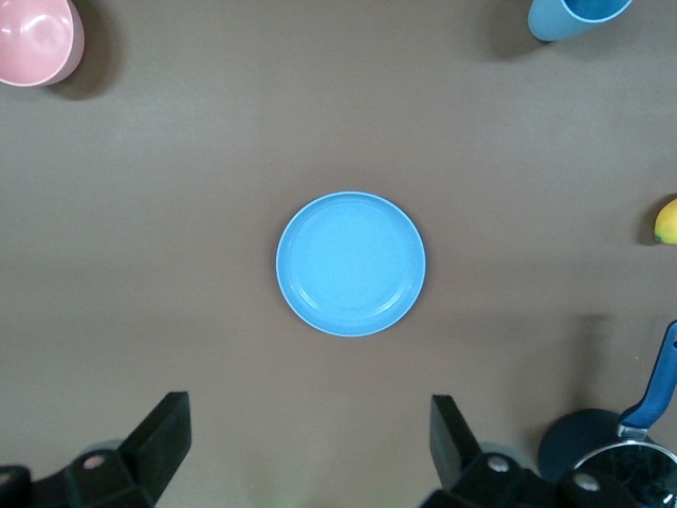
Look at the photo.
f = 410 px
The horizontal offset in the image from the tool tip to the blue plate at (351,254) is 2.9 cm to the right.
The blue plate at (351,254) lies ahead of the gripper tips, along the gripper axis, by 40.2 cm.
